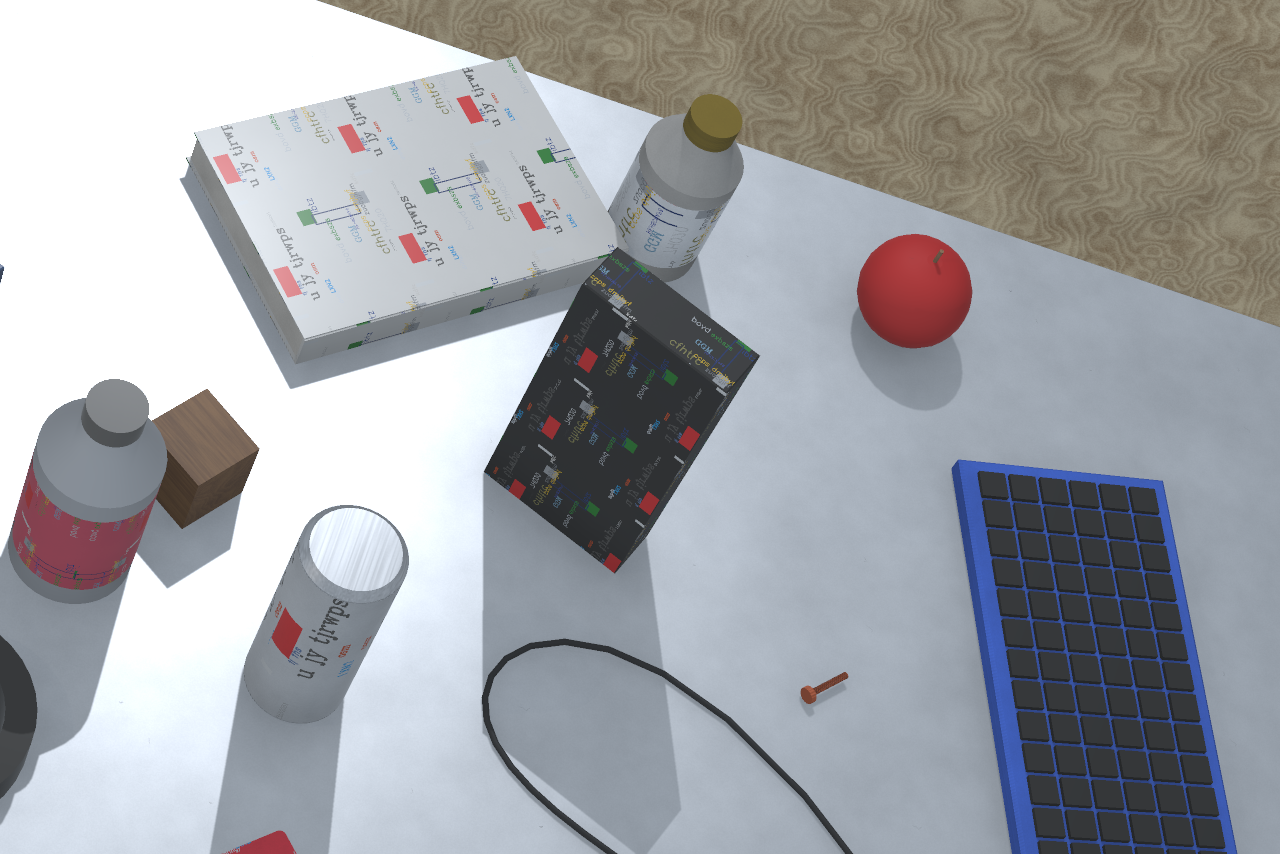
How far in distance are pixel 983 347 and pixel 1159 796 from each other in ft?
0.986

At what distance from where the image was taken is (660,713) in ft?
5.240

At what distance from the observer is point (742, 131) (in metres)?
2.250

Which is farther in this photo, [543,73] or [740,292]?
[543,73]

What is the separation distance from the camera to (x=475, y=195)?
171.1 cm

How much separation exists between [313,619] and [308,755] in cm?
10.7

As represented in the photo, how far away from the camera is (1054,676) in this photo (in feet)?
5.475

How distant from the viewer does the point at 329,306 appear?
163.9 cm

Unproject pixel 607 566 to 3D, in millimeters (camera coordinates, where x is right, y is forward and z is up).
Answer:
(-17, 1633, -75)

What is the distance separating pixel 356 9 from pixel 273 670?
832mm

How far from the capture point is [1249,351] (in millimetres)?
1867

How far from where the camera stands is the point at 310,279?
1645 mm

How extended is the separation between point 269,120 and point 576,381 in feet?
0.883

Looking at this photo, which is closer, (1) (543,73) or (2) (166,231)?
(2) (166,231)

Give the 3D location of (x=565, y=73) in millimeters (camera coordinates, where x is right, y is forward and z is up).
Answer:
(-54, 2229, 258)

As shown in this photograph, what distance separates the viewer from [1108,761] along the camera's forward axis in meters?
1.650

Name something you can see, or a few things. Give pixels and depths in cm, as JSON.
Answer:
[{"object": "box", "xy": [619, 409], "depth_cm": 154.4}, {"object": "can", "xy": [325, 613], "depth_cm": 143.4}]

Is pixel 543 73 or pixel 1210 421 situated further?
pixel 543 73
